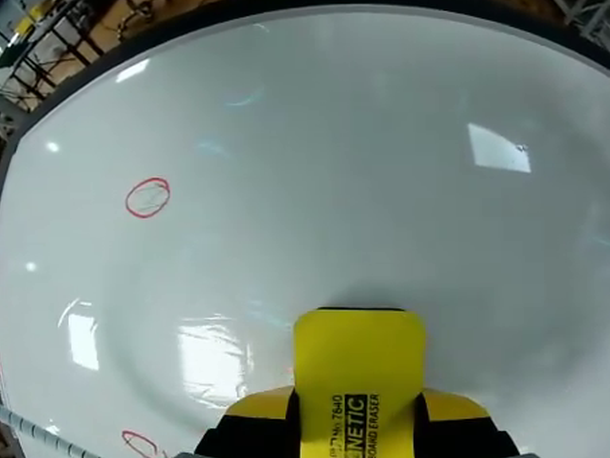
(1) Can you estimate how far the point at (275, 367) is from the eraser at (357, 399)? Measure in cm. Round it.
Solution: ~5 cm
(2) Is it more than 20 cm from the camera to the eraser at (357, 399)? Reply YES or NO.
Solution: NO
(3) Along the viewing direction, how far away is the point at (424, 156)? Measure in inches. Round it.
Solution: It's roughly 5 in from the lens.
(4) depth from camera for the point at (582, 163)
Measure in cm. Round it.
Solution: The depth is 11 cm.
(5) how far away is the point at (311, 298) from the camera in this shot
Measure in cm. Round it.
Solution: It's about 13 cm away.
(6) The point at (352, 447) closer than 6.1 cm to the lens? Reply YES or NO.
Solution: NO
